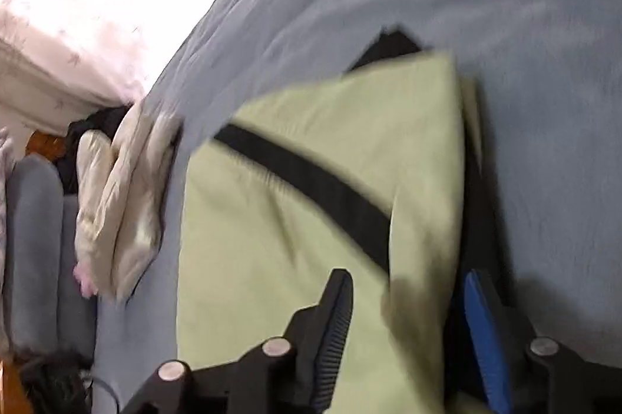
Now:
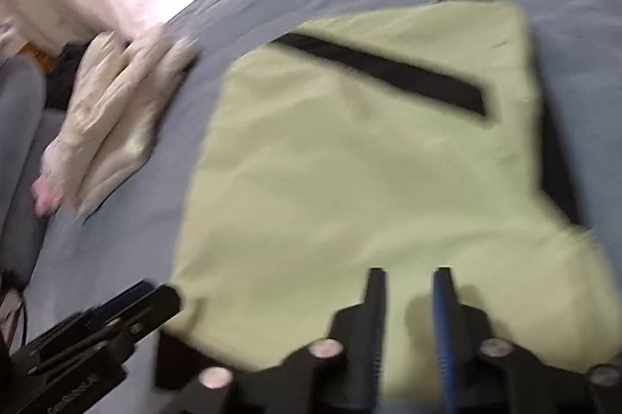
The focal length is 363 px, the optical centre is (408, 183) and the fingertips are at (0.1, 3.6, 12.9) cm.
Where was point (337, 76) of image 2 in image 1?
[265, 183]
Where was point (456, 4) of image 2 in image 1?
[370, 75]
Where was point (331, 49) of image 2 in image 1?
[261, 147]
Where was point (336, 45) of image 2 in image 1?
[265, 141]
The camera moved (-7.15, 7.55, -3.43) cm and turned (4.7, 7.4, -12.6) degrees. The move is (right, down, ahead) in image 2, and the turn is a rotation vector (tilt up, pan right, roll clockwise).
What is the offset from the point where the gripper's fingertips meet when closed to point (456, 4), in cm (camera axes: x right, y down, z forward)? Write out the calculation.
Same point in image 1: (370, 75)
Lens distortion: significant, but it mostly cancels in the depth
With the camera's turn undone = (370, 75) rotated by (-4.7, -7.4, 12.6) degrees = (345, 94)
Shift in x = 345 - 456 = -111 px
Pixels from centre = 345 - 408 = -63 px
Depth = (focal length * move right - pixels from centre * move ahead) / shift = (363 * (-7.15) - (-63) * (-3.43)) / (-111) = (-2595.45 - 216.09) / (-111) = -2811.54 / (-111) = 25.3 cm
Right of the camera ≈ 3.7 cm
Down from the camera ≈ -13.7 cm
Offset = (right, down, depth) - fingertips = (3.7, -13.7, 25.3) - (0.1, 3.6, 12.9) = (3.6, -17.3, 12.4) cm
Is that point where the fingertips would close? no
